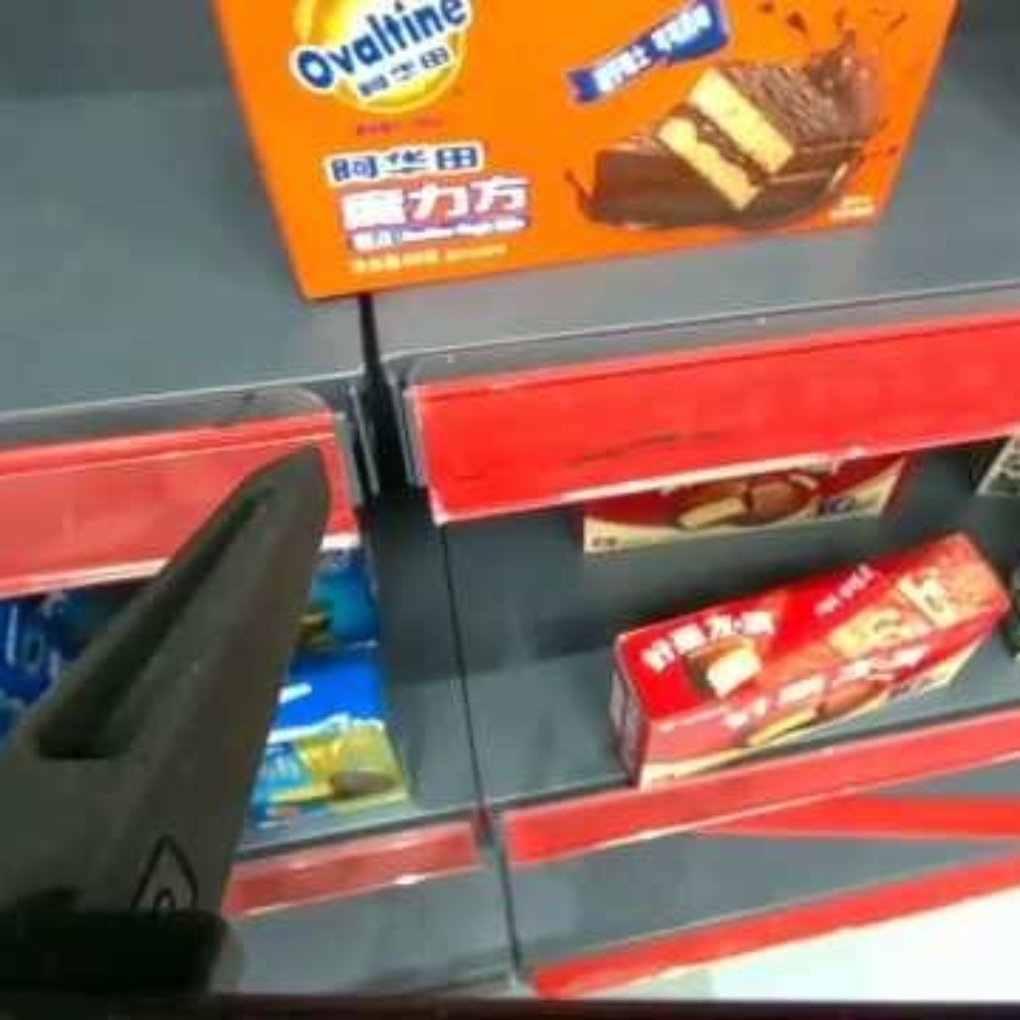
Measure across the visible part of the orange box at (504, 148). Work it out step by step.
Actual span: about 17.2 cm
Edges: (259, 148), (902, 148)
Span in pixels = 902 - 259 = 643 px
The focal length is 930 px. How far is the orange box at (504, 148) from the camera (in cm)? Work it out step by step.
Depth = focal length * actual span / span in pixels = 930 * 17.2 / 643 = 24.9 cm
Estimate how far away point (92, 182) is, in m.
0.292
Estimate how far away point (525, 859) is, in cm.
60.2
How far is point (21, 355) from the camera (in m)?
0.252
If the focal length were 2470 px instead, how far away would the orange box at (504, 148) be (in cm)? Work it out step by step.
Depth = focal length * actual span / span in pixels = 2470 * 17.2 / 643 = 66.1 cm
